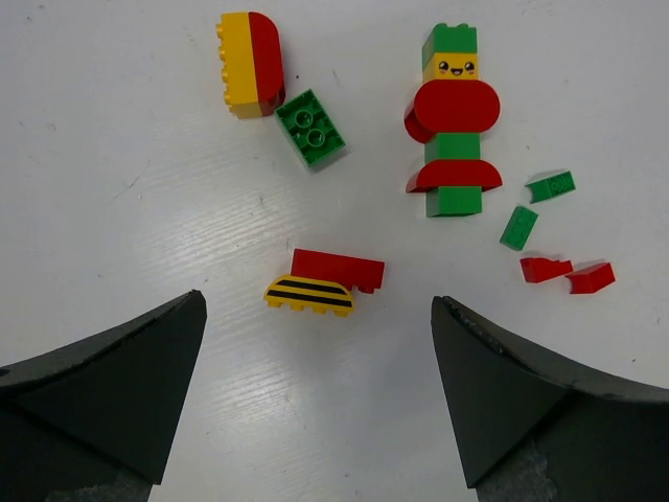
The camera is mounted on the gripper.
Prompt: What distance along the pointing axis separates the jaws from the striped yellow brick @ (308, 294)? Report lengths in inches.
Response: Approx. 3.0 in

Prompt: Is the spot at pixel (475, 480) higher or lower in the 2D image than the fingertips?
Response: Lower

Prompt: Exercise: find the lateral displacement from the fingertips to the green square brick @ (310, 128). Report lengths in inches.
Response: 0.5 in to the left

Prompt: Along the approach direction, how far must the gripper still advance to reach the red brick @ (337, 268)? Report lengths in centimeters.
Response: Approx. 9.2 cm

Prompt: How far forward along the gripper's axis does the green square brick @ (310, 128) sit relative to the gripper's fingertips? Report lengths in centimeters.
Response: Approx. 17.6 cm

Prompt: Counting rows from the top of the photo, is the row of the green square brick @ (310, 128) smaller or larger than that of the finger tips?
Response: Smaller

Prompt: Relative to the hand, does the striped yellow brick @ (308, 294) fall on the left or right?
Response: Left

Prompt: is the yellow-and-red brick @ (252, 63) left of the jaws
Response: Yes

